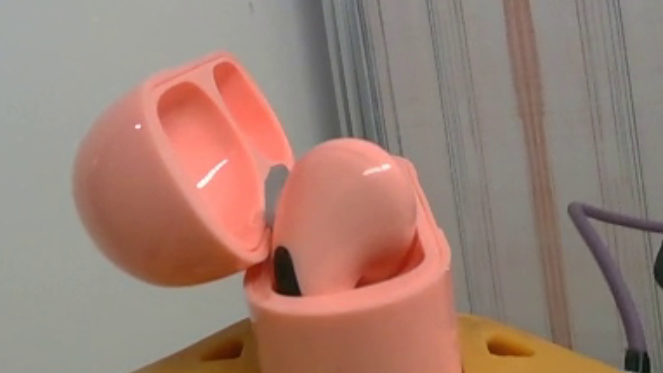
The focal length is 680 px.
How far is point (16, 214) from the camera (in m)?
0.62
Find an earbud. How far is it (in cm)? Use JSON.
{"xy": [346, 210], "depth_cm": 6.7}
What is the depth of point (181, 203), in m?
0.06
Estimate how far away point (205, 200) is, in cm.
6.6
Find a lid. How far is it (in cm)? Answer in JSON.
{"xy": [172, 167], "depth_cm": 6.3}
